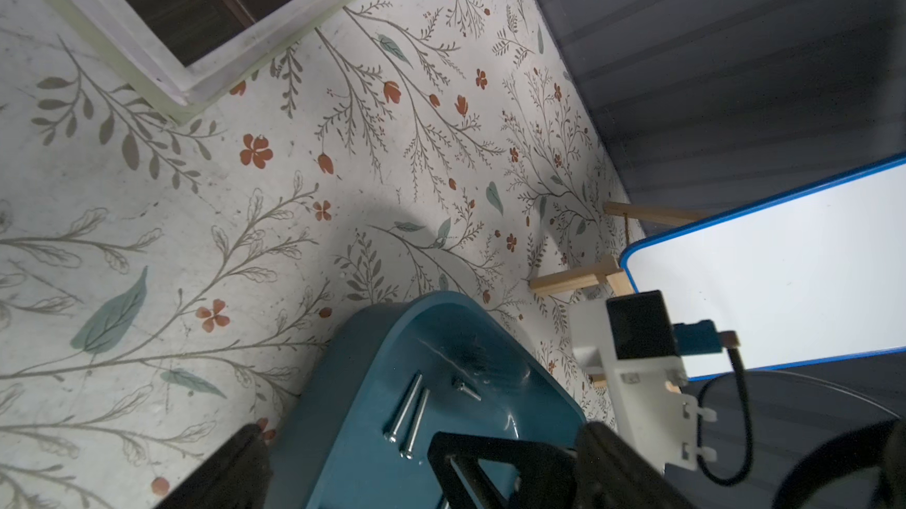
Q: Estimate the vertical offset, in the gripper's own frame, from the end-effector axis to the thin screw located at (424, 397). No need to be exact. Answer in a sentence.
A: It's 11 cm down in the gripper's frame.
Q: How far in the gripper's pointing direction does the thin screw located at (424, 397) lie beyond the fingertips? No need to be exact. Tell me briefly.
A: 11 cm.
